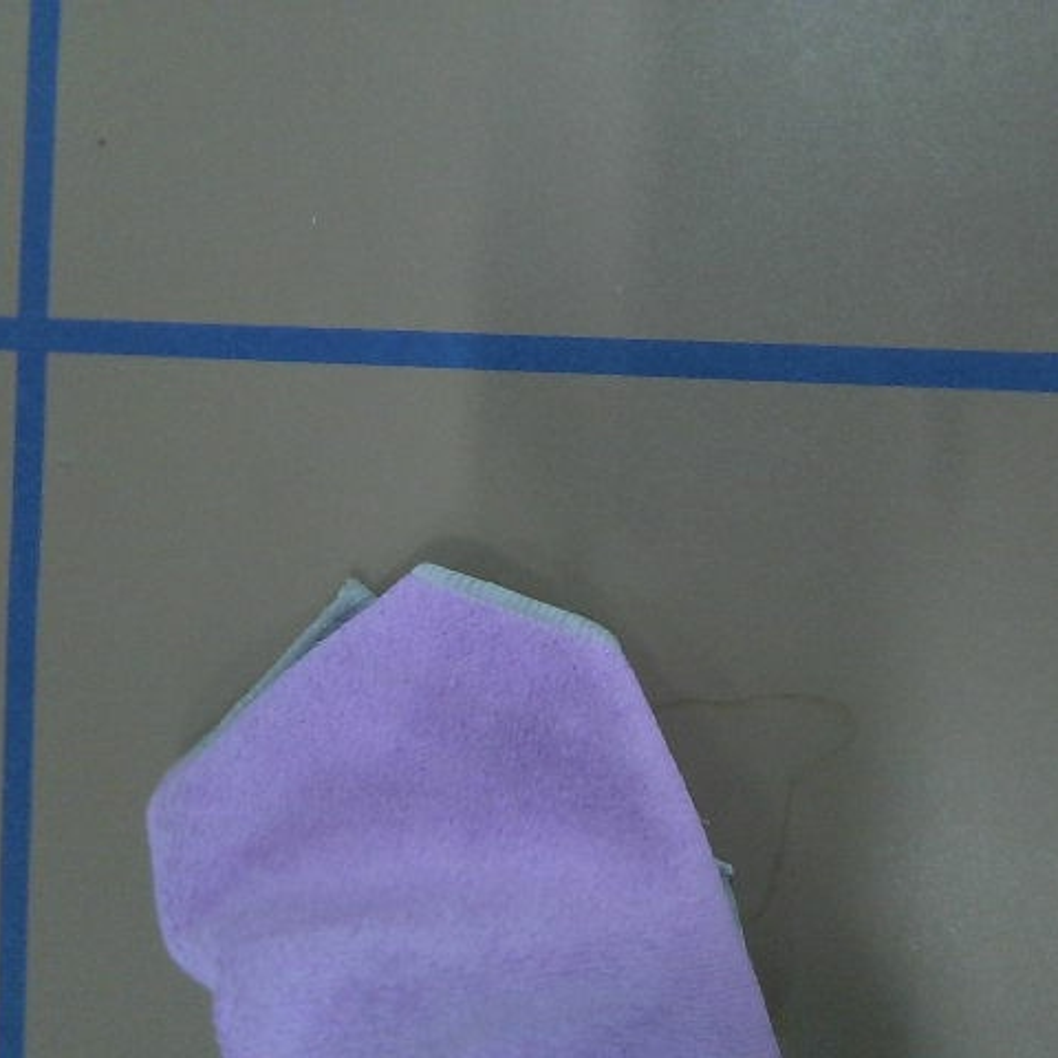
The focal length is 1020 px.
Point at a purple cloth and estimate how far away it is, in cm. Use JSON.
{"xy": [433, 849], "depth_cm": 26.0}
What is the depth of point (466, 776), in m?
0.269
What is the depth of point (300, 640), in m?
0.295
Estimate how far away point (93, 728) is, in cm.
30.9
